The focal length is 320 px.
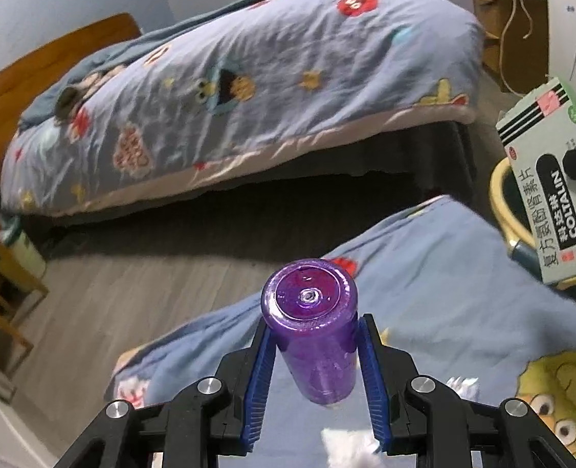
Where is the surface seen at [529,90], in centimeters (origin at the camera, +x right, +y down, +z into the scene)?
(110.8, -70.1, 104.0)

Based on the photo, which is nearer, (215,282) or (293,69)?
(293,69)

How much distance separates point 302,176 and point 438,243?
1.342 ft

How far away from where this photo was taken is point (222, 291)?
0.73 m

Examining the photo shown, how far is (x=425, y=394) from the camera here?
2.54 inches

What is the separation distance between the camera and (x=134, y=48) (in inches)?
37.99

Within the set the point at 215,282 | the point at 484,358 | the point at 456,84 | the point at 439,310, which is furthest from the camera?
the point at 215,282

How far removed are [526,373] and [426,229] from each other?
21.0 cm

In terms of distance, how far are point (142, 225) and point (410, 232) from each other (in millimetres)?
980

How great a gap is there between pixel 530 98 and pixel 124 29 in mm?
2968

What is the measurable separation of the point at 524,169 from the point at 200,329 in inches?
14.28

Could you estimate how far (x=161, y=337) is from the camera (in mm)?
349

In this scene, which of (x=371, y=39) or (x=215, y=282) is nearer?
(x=371, y=39)

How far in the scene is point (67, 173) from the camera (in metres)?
0.91

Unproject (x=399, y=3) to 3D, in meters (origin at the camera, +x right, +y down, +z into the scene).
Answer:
(0.176, -0.396, 0.406)

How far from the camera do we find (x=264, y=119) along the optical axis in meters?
0.59

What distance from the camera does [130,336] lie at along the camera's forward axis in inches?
28.16

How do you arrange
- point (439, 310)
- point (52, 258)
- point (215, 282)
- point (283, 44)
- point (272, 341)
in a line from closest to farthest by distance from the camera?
point (272, 341) < point (439, 310) < point (283, 44) < point (215, 282) < point (52, 258)

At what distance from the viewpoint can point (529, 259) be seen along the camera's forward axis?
0.872 feet

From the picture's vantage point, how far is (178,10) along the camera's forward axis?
264.7 cm

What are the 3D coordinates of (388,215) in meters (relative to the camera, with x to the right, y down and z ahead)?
(0.246, -0.047, 0.750)

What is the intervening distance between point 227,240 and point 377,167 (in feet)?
1.48

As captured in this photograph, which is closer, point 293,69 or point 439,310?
point 439,310
